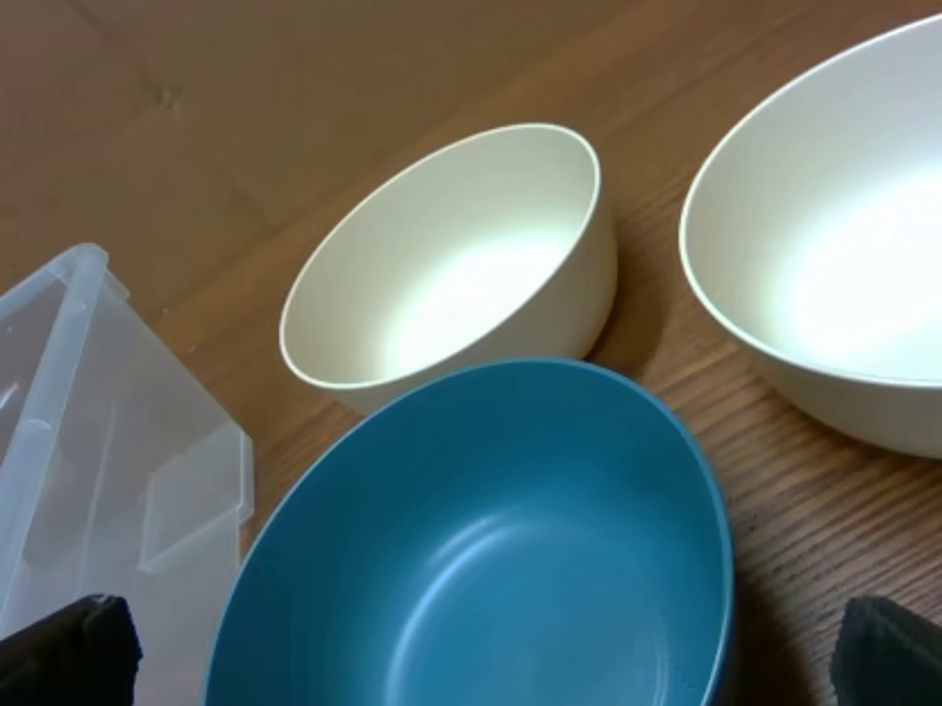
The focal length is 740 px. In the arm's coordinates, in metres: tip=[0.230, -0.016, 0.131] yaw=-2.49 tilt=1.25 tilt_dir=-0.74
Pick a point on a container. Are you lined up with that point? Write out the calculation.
Container: at (23, 482)
Spot straight below the gripper: below the picture
Gap right in the picture ≈ -0.170 m
Gap up in the picture ≈ 0.092 m
Picture right, in the arm's axes = (cos(yaw), sin(yaw)) = (cos(-2.49), sin(-2.49)) = (-0.795, -0.606)
Picture up, in the arm's axes = (-sin(yaw), cos(yaw)) = (0.606, -0.795)
Move = gap right · picture right + gap up · picture up = -0.170 · (-0.795, -0.606) + 0.092 · (0.606, -0.795) = (0.191, 0.030) m
New position = tip + move = (0.230, -0.016) + (0.191, 0.030) = (0.421, 0.014) m
Length of the move = √(0.191² + 0.030²) = 0.193 m
Lined up (within 0.02 m)? 0.193 ≥ 0.02, so no
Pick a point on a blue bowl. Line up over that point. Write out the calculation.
Blue bowl: at (477, 618)
Spot straight below the gripper: below the picture
Gap right in the picture ≈ -0.076 m
Gap up in the picture ≈ 0.080 m
Picture right, in the arm's axes = (cos(yaw), sin(yaw)) = (cos(-2.49), sin(-2.49)) = (-0.795, -0.606)
Picture up, in the arm's axes = (-sin(yaw), cos(yaw)) = (0.606, -0.795)
Move = gap right · picture right + gap up · picture up = -0.076 · (-0.795, -0.606) + 0.080 · (0.606, -0.795) = (0.109, -0.018) m
New position = tip + move = (0.230, -0.016) + (0.109, -0.018) = (0.339, -0.034) m
Length of the move = √(0.109² + (-0.018)²) = 0.110 m
Already lined up (within 0.02 m)? 0.110 ≥ 0.02, so no
